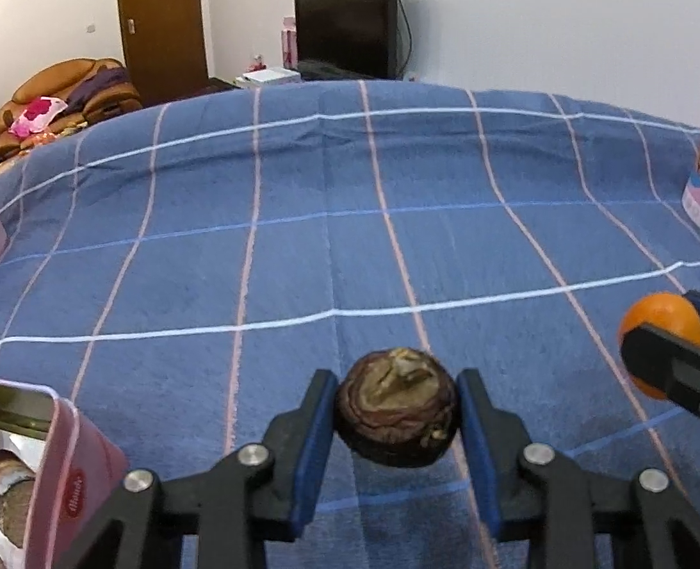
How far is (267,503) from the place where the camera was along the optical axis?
2.77 inches

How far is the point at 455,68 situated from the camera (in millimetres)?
1250

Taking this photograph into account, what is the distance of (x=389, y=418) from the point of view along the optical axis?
10.1cm

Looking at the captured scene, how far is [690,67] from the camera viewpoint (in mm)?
561

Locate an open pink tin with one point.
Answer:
(77, 474)

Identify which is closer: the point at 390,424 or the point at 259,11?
the point at 390,424

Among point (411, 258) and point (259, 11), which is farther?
point (259, 11)

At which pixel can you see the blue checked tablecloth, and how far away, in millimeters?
(293, 254), 231 millimeters

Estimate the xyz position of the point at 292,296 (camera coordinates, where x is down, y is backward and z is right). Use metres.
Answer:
(0.007, -0.205, -0.030)

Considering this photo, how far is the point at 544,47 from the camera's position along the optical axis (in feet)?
3.00

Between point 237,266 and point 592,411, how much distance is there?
20.2 cm

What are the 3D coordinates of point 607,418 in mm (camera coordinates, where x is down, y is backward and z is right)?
(60, -137, 111)

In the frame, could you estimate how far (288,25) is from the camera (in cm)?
190.5

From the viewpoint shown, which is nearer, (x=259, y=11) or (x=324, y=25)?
(x=324, y=25)

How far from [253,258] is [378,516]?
161 mm

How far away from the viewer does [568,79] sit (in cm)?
90.2

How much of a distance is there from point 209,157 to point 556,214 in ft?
0.88

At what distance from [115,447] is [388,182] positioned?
0.788 ft

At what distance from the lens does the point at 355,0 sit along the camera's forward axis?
1.31 metres
